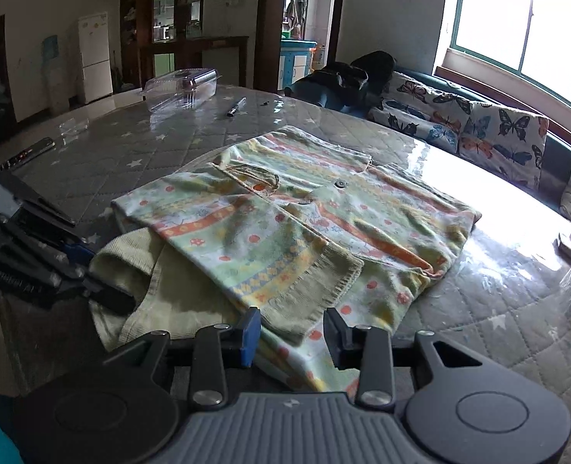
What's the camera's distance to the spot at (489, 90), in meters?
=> 1.571 meters
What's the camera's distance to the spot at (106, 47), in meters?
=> 2.926 meters
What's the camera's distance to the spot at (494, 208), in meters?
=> 0.359 meters
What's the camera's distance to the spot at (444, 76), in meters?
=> 1.730 meters
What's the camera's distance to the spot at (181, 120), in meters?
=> 0.520 meters
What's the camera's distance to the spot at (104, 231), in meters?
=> 0.262 meters
